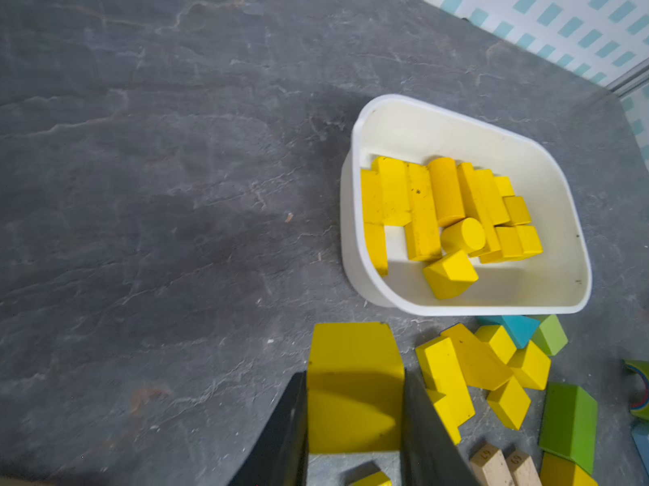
<question>Using depth, how far is the bin at (465, 122) from the yellow block at (354, 365) (meters)?</question>
<answer>0.234 metres</answer>
<question>How wide is the yellow block from the gripper's point of view (meters)?</question>
<answer>0.029 metres</answer>
<question>Report the depth value at the yellow block. (in meters)</question>
<answer>0.082 metres</answer>
<question>Tell me the distance between the camera and the bin. (in meters)</question>
<answer>0.245 metres</answer>
